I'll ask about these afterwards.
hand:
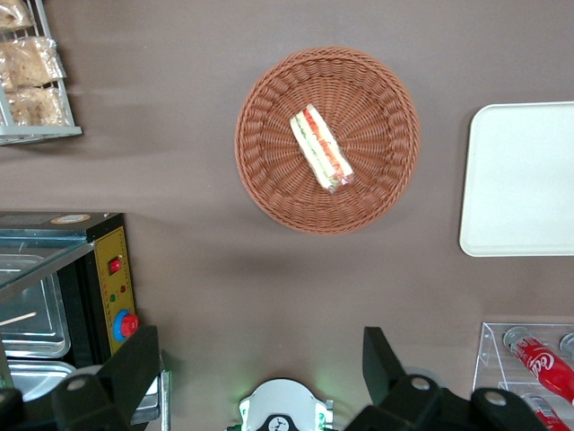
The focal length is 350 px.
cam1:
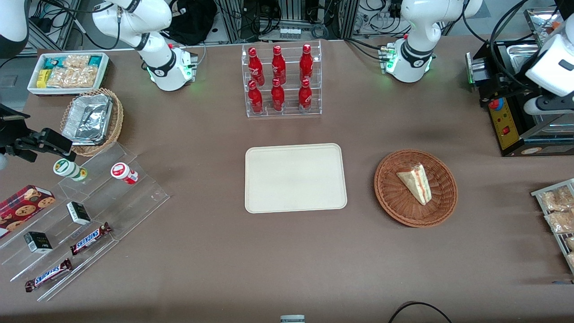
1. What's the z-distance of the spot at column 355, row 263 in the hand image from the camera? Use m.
~0.66 meters.
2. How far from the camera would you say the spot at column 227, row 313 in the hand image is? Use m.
~0.71 meters.
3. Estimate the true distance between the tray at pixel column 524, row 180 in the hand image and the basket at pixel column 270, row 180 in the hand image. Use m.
~0.44 meters.
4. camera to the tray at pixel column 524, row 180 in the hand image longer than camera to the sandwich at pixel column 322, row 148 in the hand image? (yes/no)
Yes.
